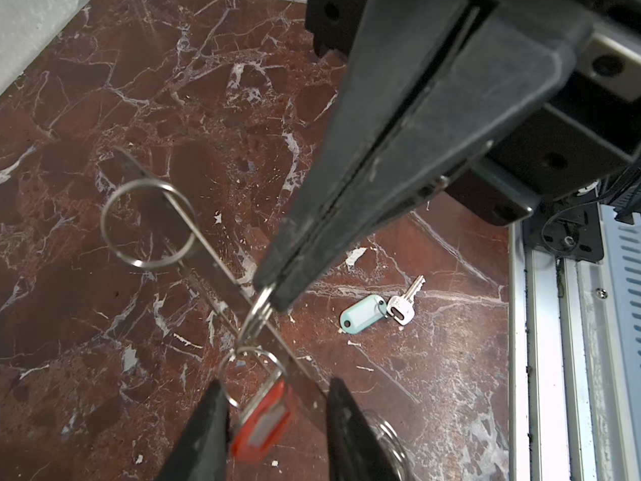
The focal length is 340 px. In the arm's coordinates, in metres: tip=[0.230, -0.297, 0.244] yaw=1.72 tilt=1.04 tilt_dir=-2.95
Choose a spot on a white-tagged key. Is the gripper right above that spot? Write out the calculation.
White-tagged key: pixel (363, 313)
Spot straight below the gripper: (274, 401)
Offset right in the image ≈ 0.072 m
Offset up in the image ≈ 0.086 m
Image right, in the arm's axes = (cos(yaw), sin(yaw)) = (cos(1.72), sin(1.72)) = (-0.149, 0.989)
Image up, in the arm's axes = (-sin(yaw), cos(yaw)) = (-0.989, -0.149)
Move = offset right * image right + offset up * image up = 0.072 * (-0.149, 0.989) + 0.086 * (-0.989, -0.149) = (-0.096, 0.058) m
Target = tip + move = (0.230, -0.297) + (-0.096, 0.058) = (0.134, -0.239) m
Distance to move = sqrt((-0.096)^2 + 0.058^2) = 0.112 m
Lined up (within 0.02 m)? 0.112 >= 0.02, so no
